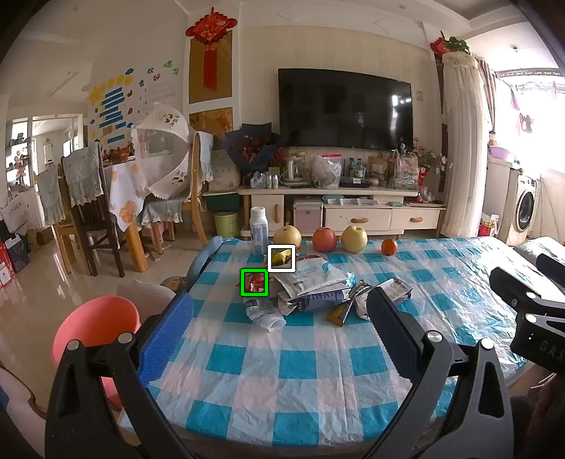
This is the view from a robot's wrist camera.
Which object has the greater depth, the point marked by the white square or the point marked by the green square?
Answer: The point marked by the white square.
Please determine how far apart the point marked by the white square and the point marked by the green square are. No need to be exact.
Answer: 0.10 m.
